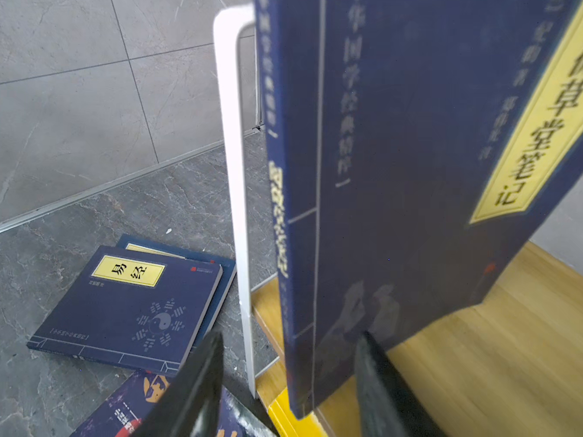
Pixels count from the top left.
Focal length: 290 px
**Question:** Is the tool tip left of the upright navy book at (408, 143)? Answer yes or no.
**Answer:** yes

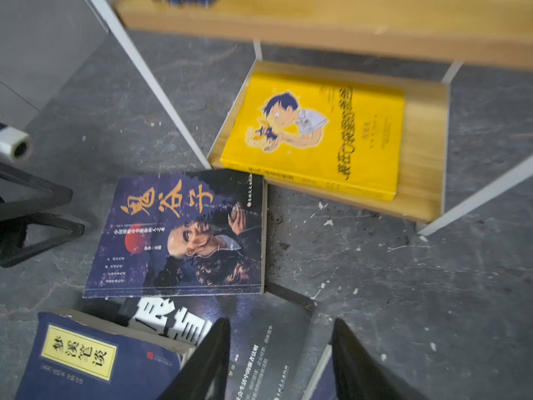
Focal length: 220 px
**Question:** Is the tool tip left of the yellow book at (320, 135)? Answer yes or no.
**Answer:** yes

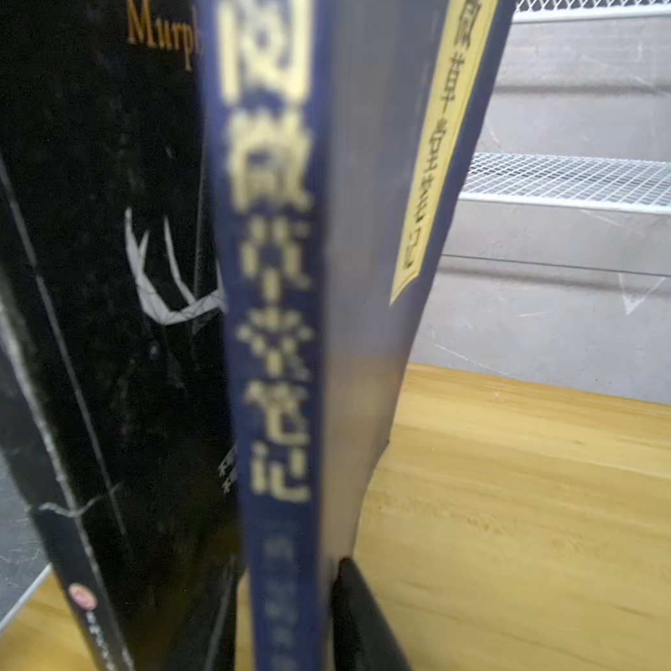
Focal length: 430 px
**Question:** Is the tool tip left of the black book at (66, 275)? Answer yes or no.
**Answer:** no

